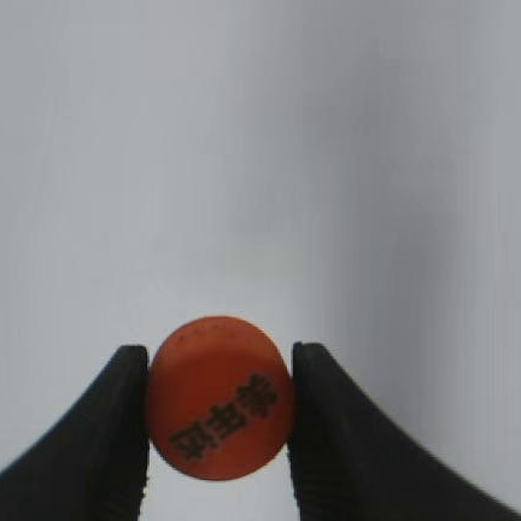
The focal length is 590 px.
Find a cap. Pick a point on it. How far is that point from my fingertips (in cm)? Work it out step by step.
Where the fingertips would meet: pixel (222, 391), depth ≈ 12.1 cm
Cap: pixel (220, 398), depth ≈ 10.6 cm
Forward = object depth − fingertip depth = 10.6 − 12.1 = -1.5 cm
Right of the fingertips ≈ 0.0 cm
Down from the fingertips ≈ -0.2 cm
Straight-line distance = √(forward² + right² + down²) = √((-1.5)² + 0.0² + (-0.2)²) = 1.5 cm
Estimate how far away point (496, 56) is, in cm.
30.5
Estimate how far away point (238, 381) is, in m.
0.106
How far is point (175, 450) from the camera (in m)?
0.108
